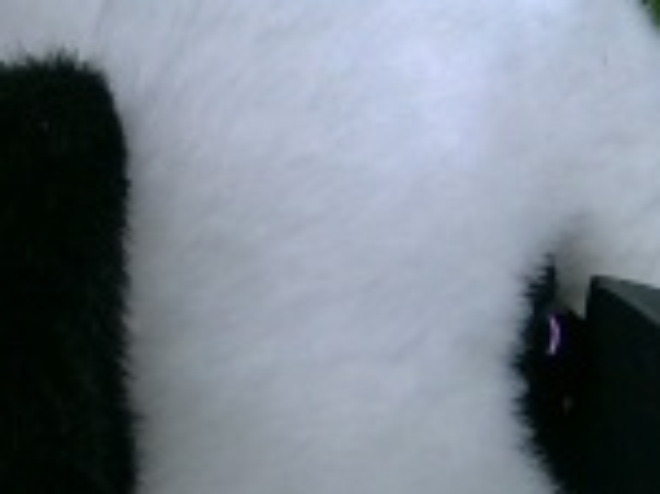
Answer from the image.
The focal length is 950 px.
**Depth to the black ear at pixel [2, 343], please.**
7.0 cm

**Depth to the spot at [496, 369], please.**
8.6 cm

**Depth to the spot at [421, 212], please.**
8.5 cm

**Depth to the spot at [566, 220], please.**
9.4 cm

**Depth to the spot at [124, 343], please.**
7.5 cm

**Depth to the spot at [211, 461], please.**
7.6 cm

